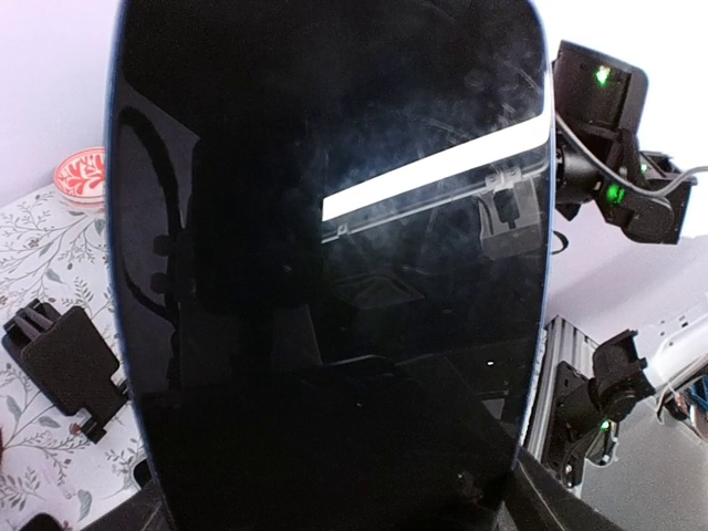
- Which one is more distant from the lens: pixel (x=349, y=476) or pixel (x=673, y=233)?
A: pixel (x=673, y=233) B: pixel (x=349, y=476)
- A
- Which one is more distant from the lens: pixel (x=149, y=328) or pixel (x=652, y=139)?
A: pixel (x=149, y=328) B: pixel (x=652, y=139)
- B
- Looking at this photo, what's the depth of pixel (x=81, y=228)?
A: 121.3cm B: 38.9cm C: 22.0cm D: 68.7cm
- B
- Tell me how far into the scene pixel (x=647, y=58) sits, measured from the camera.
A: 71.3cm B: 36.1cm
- B
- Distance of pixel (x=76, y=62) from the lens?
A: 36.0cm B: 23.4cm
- A
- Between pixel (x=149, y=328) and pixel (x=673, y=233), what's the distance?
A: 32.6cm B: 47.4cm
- A
